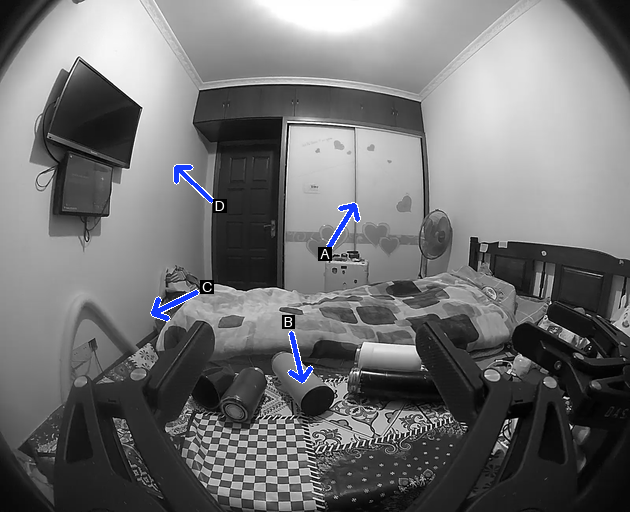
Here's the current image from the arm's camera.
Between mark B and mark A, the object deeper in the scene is mark A.
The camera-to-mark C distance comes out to 1.601m.
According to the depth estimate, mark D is 1.932m from the camera.
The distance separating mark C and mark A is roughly 2.089m.
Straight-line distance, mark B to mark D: 2.279m.
